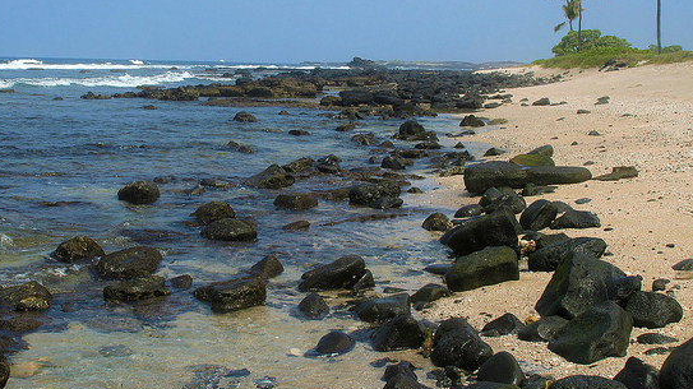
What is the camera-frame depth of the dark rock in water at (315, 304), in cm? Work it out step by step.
Opposite edges: (297, 307), (329, 307)
Physical span across the view ≈ 31.2 cm
Span in pixels = 329 - 297 = 32 px
Focal length ≈ 590 px
Depth = focal length * physical span / span in pixels = 590 * 31.2 / 32 = 575.2 cm
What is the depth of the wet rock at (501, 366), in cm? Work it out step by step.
Opposite edges: (476, 374), (524, 374)
Physical span across the view ≈ 32.5 cm
Span in pixels = 524 - 476 = 48 px
Depth = focal length * physical span / span in pixels = 590 * 32.5 / 48 = 399.5 cm
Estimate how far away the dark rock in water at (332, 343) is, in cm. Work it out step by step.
Opposite edges: (315, 346), (354, 344)
Physical span across the view ≈ 32.8 cm
Span in pixels = sqrt((354 - 315)^2 + (346 - 344)^2) = 39 px
Depth = focal length * physical span / span in pixels = 590 * 32.8 / 39 = 496.2 cm
